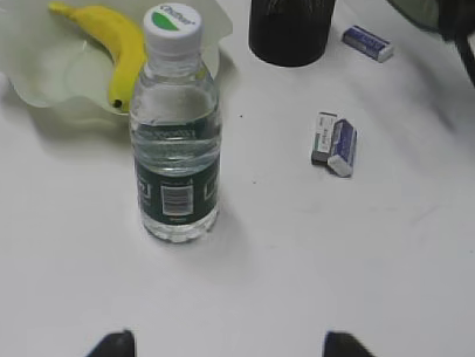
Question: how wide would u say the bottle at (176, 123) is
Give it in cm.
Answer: Roughly 5.4 cm.

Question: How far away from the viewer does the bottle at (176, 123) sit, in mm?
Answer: 333 mm from the camera.

